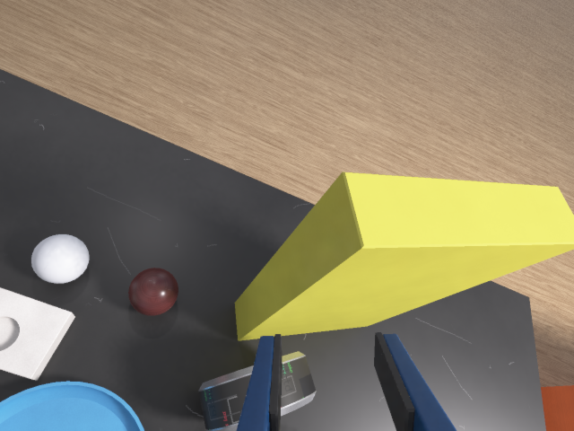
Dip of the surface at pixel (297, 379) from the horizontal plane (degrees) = 27°
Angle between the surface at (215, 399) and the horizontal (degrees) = 58°
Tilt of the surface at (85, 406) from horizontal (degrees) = 0°
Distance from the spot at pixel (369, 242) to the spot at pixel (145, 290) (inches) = 8 inches
